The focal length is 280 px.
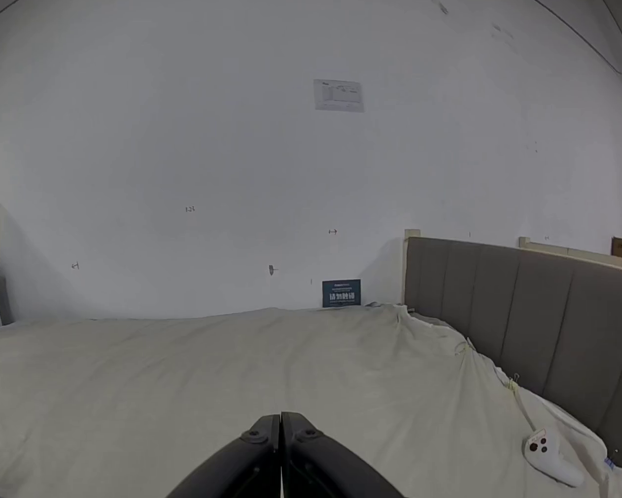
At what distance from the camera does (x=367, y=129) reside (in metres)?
1.209

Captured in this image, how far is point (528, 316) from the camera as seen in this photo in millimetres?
485

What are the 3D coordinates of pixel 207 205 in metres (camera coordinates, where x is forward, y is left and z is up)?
(1.130, 0.433, 0.195)

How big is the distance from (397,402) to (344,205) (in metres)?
0.884

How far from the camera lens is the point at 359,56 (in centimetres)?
117.9

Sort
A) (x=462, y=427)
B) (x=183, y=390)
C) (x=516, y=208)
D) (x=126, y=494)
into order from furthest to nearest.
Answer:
1. (x=516, y=208)
2. (x=183, y=390)
3. (x=462, y=427)
4. (x=126, y=494)

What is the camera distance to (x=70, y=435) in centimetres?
30.4

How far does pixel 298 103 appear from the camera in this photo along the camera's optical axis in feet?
3.797

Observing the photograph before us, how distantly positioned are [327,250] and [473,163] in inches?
36.40

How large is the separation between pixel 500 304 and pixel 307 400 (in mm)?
510

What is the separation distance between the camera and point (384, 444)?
36.8 cm

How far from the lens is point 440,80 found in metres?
1.247

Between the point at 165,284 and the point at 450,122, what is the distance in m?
1.588

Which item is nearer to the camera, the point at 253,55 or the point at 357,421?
the point at 357,421

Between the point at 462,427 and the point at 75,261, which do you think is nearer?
the point at 462,427

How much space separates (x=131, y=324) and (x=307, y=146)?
1049 mm

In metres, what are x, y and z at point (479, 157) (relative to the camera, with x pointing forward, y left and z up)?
(1.305, -0.902, 0.518)

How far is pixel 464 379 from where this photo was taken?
0.514 m

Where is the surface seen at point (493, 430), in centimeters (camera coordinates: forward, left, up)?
(35.7, -33.4, -29.9)

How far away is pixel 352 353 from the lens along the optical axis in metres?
0.701

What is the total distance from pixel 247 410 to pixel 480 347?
61.1cm

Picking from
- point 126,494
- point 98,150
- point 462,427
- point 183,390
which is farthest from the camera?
point 98,150

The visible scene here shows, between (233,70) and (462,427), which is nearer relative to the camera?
(462,427)
